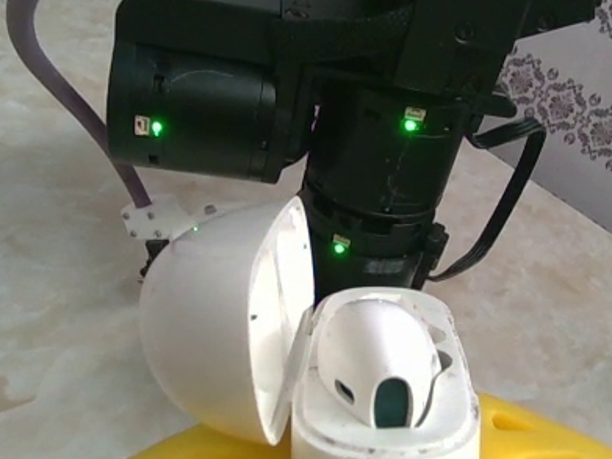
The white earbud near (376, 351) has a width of 1.5cm.
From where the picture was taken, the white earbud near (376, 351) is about 6.4cm away.
